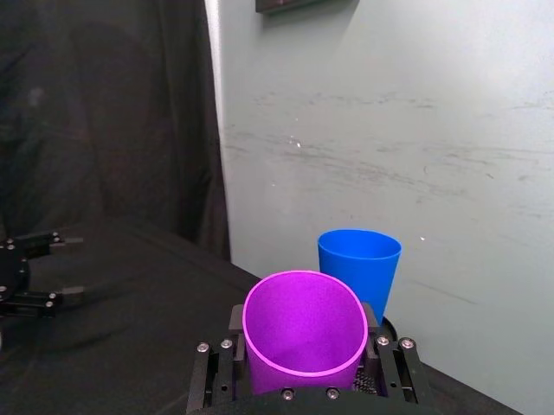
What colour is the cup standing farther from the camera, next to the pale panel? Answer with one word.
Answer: Blue
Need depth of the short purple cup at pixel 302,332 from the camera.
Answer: 17 cm
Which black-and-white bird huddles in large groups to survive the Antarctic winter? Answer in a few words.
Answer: The emperor penguin
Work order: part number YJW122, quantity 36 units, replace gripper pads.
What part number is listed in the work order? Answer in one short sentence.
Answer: The part number listed is YJW122.
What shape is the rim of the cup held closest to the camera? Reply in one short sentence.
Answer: The rim of the cup is round.
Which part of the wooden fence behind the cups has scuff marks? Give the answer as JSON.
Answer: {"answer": "There is no wooden fence behind the cups; the scuff marks are on a smooth, light grey wall or panel."}
